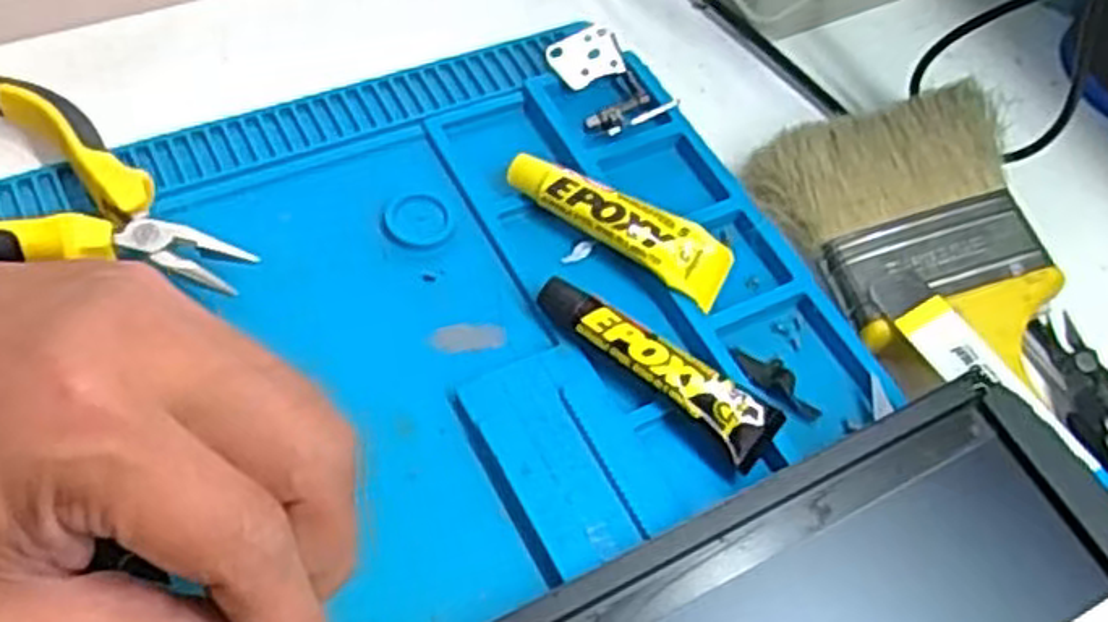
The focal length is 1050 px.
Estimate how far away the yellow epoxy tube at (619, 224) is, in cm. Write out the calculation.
Opposite edges: (520, 152), (723, 282)
Physical size ≈ 8.4 cm
Size in pixels = √((723 − 520)² + (282 − 152)²) = 241 px
Depth = focal length × physical size / size in pixels = 1050 × 8.4 / 241 = 36.6 cm
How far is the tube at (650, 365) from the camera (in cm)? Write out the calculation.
Opposite edges: (551, 278), (765, 447)
Physical size ≈ 8.7 cm
Size in pixels = √((765 − 551)² + (447 − 278)²) = 273 px
Depth = focal length × physical size / size in pixels = 1050 × 8.7 / 273 = 33.5 cm
